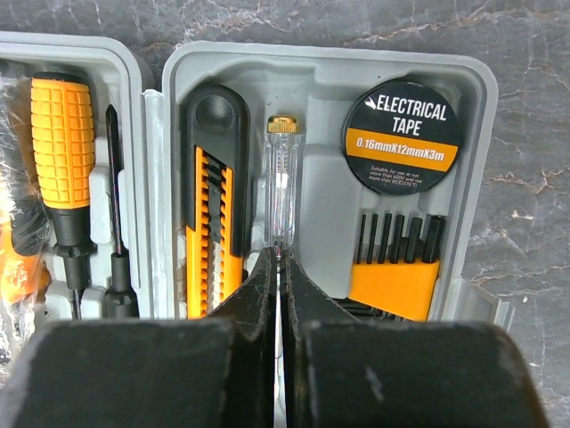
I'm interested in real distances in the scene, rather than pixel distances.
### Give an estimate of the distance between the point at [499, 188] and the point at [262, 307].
0.123 metres.

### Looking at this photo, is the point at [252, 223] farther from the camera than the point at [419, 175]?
Yes.

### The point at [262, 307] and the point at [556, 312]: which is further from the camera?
The point at [556, 312].

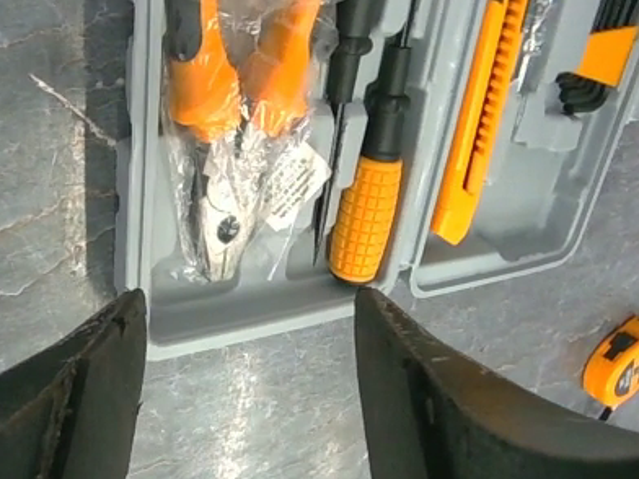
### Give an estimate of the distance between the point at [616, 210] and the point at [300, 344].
0.230 metres.

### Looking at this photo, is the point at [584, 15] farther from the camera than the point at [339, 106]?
Yes.

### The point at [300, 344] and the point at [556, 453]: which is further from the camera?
The point at [300, 344].

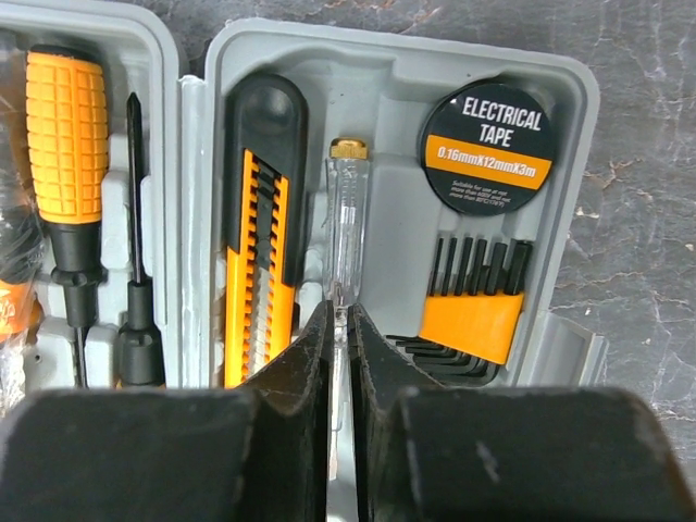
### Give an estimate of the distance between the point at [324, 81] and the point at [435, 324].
0.095 metres.

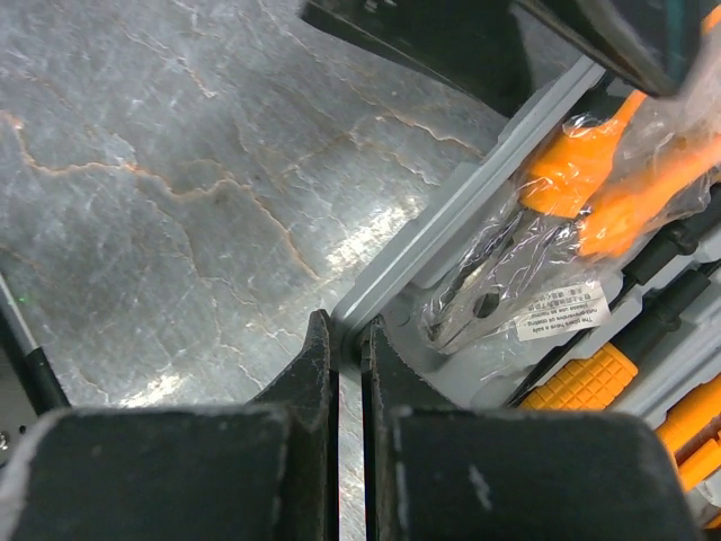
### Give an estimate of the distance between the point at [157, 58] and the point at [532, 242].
0.246 metres.

